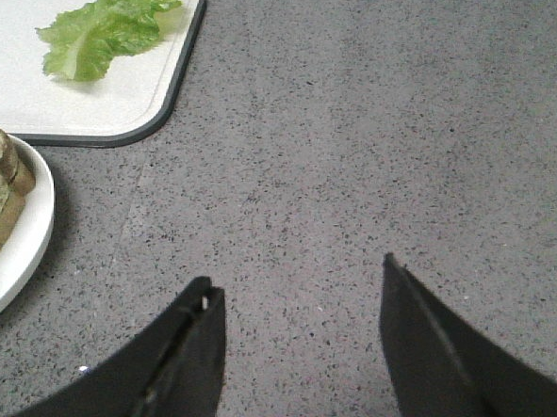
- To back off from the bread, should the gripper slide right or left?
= right
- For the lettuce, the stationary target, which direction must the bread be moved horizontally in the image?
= right
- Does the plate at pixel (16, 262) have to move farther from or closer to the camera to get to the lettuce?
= farther
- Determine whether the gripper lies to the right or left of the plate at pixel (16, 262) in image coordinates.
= right
